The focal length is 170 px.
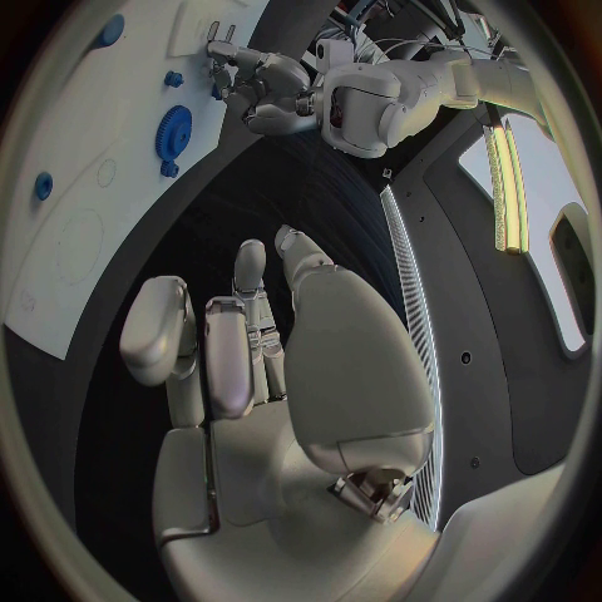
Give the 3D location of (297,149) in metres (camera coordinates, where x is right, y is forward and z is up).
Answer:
(0.017, 1.264, 1.067)

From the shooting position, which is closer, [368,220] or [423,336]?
[423,336]

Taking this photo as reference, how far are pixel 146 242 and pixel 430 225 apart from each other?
2.308m

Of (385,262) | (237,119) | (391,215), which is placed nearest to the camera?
(237,119)

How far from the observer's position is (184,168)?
0.217 metres

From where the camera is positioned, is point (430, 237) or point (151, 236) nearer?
point (151, 236)

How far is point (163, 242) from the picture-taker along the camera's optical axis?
10.61 inches

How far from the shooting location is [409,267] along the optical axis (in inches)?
62.74

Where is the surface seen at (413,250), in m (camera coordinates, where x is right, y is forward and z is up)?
(1.352, 1.643, 0.471)

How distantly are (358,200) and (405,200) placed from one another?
1.025 meters

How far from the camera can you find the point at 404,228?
186.4 centimetres

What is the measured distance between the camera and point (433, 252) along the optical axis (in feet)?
4.568

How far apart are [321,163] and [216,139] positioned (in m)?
1.522

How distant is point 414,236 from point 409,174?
1123 millimetres

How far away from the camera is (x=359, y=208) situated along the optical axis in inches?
62.08

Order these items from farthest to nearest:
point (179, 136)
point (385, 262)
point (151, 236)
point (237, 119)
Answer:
point (385, 262), point (237, 119), point (151, 236), point (179, 136)

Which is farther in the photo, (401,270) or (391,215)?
(391,215)

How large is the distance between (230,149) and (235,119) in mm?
92

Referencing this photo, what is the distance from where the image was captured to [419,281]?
1.437m

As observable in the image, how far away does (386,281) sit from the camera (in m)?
1.398

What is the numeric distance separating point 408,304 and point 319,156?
1.511 meters

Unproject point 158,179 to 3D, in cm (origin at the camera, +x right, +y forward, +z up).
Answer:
(-18.9, 16.4, 13.4)

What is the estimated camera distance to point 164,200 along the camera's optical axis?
0.715 feet
